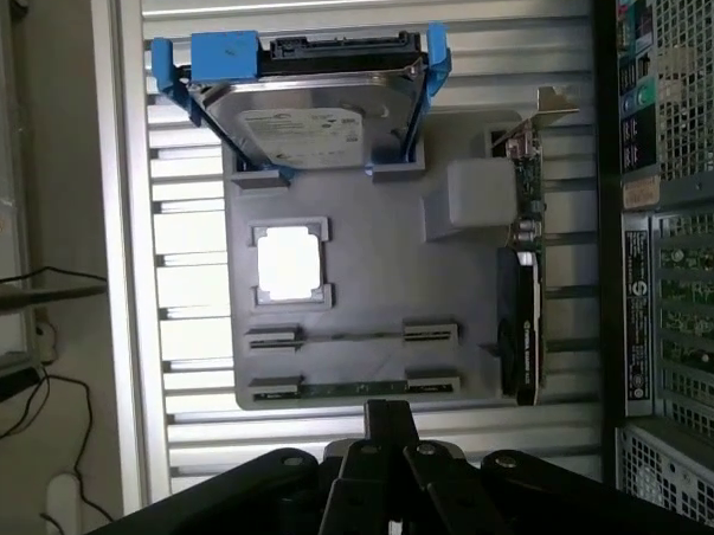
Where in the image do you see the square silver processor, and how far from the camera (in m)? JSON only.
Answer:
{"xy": [289, 268], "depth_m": 0.323}

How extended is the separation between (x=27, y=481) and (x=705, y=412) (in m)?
1.497

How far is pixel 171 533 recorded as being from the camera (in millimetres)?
75

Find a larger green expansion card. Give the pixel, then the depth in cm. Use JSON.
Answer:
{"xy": [521, 327], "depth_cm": 26.6}

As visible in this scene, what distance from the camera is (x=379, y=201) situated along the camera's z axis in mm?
336

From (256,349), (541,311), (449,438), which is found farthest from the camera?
(449,438)

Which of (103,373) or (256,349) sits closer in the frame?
(256,349)

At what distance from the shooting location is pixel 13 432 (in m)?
1.200

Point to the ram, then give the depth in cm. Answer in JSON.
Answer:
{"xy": [354, 388], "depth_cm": 33.4}

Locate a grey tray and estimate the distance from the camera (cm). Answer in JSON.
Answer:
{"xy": [366, 220], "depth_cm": 33.6}

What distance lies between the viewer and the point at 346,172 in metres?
0.336

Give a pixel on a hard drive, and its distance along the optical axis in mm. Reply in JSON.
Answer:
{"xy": [312, 124], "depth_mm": 236}

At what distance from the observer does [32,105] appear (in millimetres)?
1161

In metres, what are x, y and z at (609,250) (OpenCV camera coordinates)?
(0.177, -0.012, 0.326)

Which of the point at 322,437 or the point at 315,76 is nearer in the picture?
the point at 315,76

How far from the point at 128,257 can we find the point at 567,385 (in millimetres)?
341

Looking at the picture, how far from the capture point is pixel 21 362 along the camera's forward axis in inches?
41.30

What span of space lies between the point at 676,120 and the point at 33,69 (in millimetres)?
1408

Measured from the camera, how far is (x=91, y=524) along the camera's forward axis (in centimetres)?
119.3

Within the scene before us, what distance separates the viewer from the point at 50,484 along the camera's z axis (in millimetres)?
1193

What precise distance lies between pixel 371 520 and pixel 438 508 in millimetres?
13

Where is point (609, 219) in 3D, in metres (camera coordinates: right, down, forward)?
(0.176, -0.033, 0.325)
